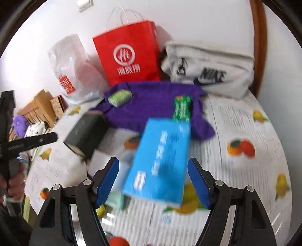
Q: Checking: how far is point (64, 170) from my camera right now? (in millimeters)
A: Roughly 248 millimeters
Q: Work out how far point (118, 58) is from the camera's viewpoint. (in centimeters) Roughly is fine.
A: Roughly 37 centimeters
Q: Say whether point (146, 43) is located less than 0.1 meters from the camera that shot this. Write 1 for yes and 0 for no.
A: 0
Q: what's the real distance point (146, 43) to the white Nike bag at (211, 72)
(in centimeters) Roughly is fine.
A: Roughly 24 centimeters
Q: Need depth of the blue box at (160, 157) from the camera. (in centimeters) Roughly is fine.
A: Roughly 18 centimeters
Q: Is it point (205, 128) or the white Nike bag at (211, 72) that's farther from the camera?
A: The white Nike bag at (211, 72)
